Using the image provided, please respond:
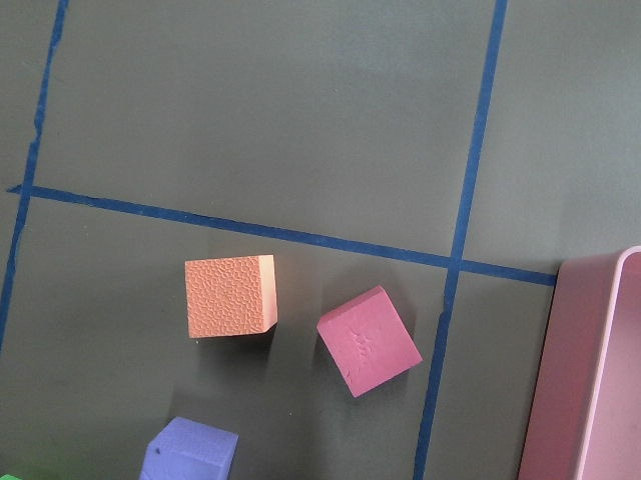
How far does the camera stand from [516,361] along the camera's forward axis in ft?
1.321

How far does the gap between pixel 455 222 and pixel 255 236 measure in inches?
7.01

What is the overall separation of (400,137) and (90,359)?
0.348m

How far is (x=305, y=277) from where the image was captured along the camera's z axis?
0.415 m

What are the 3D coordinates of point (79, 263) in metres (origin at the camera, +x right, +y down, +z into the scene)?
(-0.224, 0.023, 0.429)

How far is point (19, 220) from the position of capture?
1.423ft

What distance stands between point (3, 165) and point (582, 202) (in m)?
0.529

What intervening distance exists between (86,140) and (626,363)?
0.521m

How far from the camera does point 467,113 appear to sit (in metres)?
0.410

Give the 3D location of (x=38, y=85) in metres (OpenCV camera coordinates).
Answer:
(-0.267, -0.145, 0.435)

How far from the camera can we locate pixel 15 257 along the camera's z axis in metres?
0.433

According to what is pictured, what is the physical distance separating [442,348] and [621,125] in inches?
9.81

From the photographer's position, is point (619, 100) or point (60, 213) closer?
point (619, 100)

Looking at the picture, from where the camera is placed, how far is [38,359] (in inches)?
16.90

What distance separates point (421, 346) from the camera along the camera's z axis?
1.338ft

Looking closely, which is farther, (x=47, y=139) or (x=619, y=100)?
(x=47, y=139)

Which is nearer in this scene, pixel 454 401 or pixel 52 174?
pixel 454 401

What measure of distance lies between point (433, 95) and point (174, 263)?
27.8cm

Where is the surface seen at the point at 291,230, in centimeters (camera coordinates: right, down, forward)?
(-2.7, -0.7, 41.7)

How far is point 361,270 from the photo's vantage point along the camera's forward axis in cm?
41.2

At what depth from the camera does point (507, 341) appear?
0.403 m
